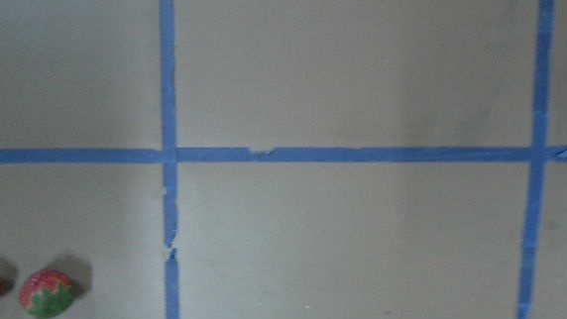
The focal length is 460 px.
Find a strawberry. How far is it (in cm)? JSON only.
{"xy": [47, 295], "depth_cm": 29.7}
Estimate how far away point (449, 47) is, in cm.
29.5
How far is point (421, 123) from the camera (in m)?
0.30
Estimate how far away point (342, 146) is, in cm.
30.6
